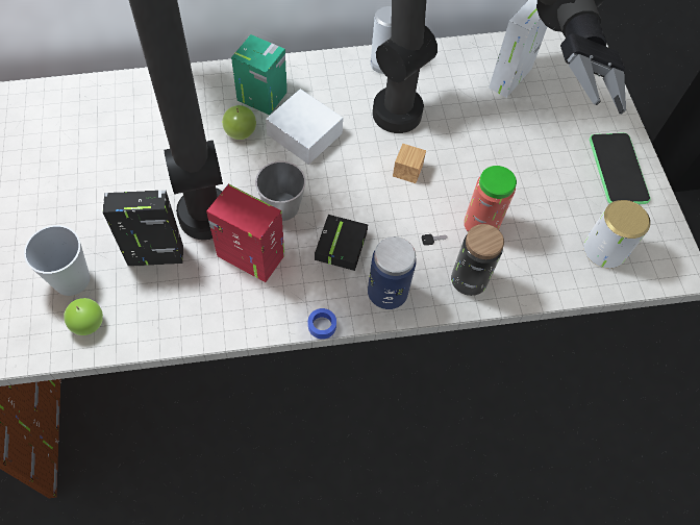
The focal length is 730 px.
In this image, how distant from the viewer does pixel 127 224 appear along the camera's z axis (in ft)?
3.714

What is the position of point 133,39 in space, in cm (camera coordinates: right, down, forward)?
(-44.2, -45.7, 146.3)

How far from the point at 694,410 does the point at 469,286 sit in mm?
1147

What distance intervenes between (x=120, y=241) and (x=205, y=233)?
0.152 meters

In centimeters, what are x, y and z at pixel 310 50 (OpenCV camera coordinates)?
(-8.5, -46.0, 157.5)

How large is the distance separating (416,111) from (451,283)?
1.162 feet

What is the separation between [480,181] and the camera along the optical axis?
1196 mm

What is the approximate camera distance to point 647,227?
1.203m

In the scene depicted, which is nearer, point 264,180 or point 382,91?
point 264,180

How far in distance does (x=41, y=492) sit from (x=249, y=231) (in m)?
1.077

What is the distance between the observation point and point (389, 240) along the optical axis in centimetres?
114.1

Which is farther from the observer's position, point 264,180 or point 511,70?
point 511,70

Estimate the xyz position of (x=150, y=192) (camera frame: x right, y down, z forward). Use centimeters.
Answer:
(-31.1, -11.0, 111.8)

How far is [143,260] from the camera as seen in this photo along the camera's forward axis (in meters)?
1.237

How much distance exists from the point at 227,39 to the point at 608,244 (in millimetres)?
856

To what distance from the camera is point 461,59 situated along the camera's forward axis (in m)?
1.513

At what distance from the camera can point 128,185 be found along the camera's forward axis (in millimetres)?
1330

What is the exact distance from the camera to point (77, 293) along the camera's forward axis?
121.8 cm

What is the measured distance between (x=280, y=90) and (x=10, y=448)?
975 millimetres

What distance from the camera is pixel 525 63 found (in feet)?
4.693
